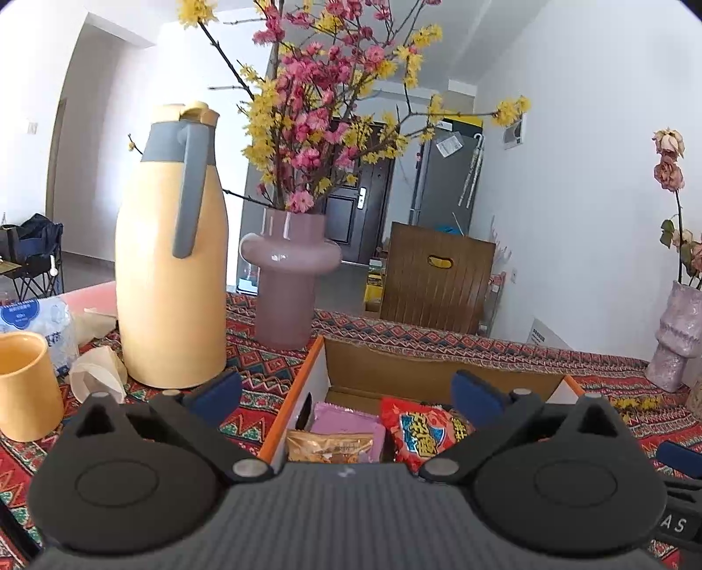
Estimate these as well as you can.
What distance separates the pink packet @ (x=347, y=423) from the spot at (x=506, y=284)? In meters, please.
~1.90m

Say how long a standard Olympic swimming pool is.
50 metres.

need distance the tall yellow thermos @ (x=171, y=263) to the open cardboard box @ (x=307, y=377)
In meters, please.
Straight line: 0.17m.

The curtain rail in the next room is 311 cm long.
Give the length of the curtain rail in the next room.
The curtain rail in the next room is 311 cm long.

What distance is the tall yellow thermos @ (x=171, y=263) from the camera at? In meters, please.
Somewhere near 0.28m.

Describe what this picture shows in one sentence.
A black gripper is in front of an open box of packets on a patterned red tablecloth, with a yellow thermos, a mug and vases of flowers around it in a white-walled room.

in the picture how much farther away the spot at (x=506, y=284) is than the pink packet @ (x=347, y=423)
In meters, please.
Just about 1.61m.

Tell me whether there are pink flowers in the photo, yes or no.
Yes, there are.

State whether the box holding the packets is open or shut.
Open.

